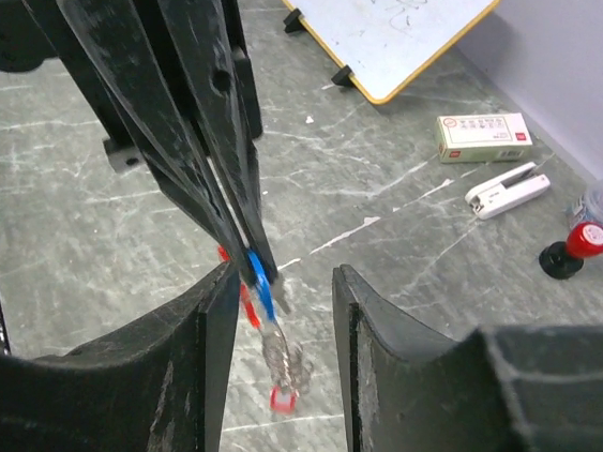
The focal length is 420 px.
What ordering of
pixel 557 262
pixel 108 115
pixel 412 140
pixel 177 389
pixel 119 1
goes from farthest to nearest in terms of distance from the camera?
pixel 412 140, pixel 557 262, pixel 108 115, pixel 119 1, pixel 177 389

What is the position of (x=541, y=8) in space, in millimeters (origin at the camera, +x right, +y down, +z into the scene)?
(313, -284, 538)

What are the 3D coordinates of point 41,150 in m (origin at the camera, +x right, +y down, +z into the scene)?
(-0.353, -0.103, 0.566)

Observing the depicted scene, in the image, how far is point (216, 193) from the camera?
0.542 feet

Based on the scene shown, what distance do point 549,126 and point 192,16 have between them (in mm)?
609

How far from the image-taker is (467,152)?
542mm

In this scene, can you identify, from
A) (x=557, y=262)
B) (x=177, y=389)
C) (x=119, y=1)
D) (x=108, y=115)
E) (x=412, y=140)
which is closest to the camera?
(x=177, y=389)

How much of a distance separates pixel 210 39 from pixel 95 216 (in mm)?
433

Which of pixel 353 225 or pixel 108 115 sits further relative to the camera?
pixel 353 225

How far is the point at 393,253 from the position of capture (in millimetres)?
498

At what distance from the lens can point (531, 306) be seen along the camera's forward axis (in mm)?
469

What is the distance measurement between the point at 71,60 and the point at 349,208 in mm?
403

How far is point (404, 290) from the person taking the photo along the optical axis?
47.7 centimetres

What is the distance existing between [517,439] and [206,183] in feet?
0.473

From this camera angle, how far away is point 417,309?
0.467 m

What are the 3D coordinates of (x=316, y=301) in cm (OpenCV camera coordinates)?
(1.7, 8.4, 46.9)

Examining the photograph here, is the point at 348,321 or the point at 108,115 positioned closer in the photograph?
the point at 348,321

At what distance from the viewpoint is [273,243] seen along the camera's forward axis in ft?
1.650

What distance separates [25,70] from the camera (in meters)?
0.239

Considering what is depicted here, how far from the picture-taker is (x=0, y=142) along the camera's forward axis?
571mm

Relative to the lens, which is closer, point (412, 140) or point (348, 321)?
point (348, 321)

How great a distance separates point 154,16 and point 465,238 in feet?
1.475

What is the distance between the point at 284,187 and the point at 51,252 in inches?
11.32
